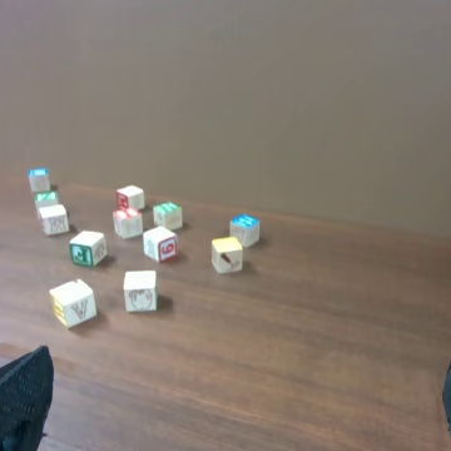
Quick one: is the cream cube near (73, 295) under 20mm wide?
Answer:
No.
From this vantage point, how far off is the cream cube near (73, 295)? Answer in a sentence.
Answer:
Seen from the camera, the cream cube near (73, 295) lies at a depth of 382mm.
